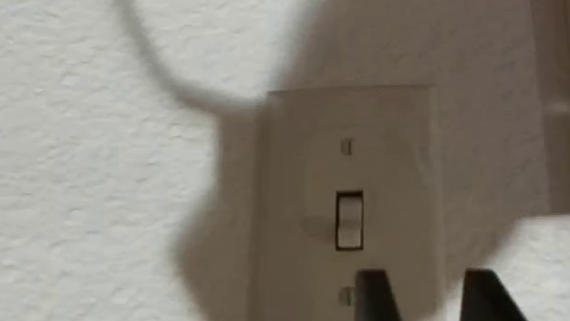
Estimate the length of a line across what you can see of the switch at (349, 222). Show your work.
True span ≈ 2.4 cm
Edge pixels: (349, 191), (349, 251)
Span in the image = 251 - 191 = 60 px
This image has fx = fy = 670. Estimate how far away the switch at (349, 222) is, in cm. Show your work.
Depth = focal length * true span / span in the image = 670 * 2.4 / 60 = 26.8 cm
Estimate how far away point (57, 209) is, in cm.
27.2
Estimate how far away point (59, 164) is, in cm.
27.9
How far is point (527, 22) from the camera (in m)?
0.271
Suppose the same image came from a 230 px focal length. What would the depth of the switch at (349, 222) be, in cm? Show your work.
Depth = focal length * true span / span in the image = 230 * 2.4 / 60 = 9.2 cm
